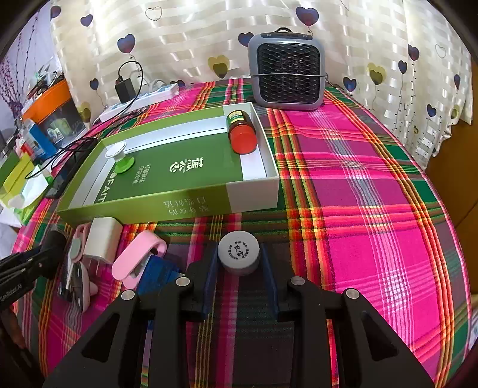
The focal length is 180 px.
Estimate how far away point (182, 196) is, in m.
0.13
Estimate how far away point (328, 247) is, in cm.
12.2
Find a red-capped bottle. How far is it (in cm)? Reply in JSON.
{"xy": [242, 131], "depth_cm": 17.8}
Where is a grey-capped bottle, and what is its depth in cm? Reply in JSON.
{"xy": [238, 252], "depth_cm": 11.2}
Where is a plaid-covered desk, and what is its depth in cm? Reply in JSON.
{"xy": [373, 179], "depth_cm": 15.7}
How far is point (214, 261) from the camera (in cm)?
10.0
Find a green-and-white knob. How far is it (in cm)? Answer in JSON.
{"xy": [119, 156], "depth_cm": 19.6}
